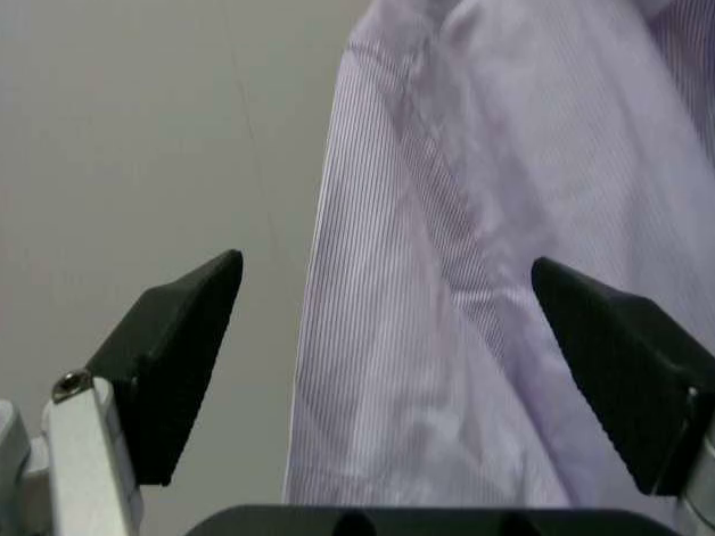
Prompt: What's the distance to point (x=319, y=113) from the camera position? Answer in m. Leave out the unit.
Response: 0.716

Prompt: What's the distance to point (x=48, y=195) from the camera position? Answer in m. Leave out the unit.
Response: 0.508

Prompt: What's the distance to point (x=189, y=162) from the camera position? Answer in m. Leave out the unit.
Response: 0.597

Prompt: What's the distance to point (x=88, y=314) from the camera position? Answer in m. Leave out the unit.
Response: 0.498

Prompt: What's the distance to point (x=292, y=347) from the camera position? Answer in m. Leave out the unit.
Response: 0.605

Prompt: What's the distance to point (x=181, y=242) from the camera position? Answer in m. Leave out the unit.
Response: 0.567

